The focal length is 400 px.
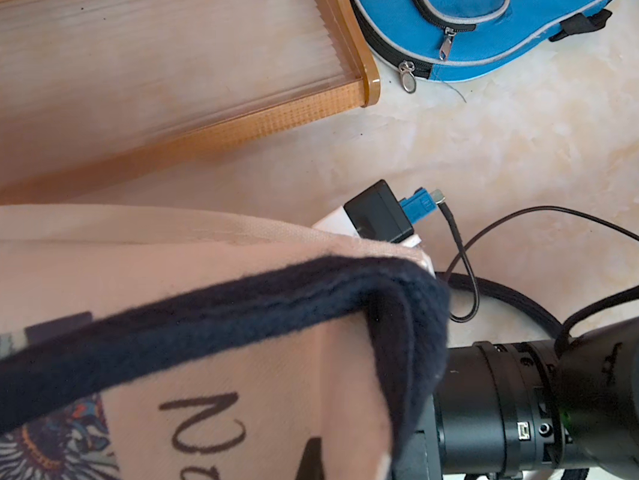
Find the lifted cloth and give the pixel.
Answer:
(228, 273)

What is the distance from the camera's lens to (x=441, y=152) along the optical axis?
1.158ft

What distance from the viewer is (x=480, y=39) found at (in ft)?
1.12

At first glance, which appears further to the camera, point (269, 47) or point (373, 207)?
point (269, 47)

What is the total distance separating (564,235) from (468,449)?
23.6 centimetres

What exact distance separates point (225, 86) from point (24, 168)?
16.6cm

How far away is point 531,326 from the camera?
33.2 centimetres

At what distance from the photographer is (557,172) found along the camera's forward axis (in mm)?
362

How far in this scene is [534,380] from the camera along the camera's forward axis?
19.7cm

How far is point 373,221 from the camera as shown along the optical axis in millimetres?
216

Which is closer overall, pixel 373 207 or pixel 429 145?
pixel 373 207

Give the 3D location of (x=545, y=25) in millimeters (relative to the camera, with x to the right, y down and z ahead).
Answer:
(203, -181, 355)

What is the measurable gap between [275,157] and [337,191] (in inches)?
2.29

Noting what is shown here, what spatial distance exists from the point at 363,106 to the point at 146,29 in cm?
19.6

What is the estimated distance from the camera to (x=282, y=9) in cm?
36.0

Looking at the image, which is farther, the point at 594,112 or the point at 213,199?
the point at 594,112

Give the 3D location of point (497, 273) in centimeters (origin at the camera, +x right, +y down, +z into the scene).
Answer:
(15.0, 2.6, 33.8)

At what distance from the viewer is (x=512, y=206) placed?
351 mm
